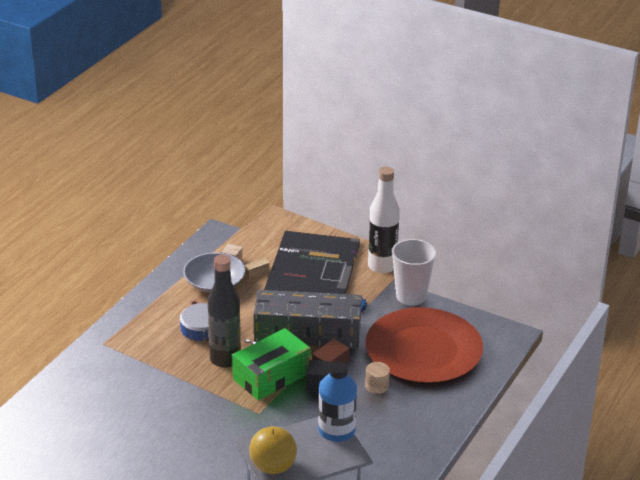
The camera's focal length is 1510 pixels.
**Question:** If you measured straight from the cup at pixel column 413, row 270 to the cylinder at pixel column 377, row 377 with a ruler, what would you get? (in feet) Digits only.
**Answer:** 1

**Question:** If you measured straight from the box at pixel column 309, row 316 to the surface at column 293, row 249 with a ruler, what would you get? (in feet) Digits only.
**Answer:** 1

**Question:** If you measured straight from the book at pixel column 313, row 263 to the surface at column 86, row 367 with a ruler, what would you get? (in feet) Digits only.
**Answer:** 2

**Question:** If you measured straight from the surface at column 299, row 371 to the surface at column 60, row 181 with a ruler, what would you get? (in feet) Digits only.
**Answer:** 8

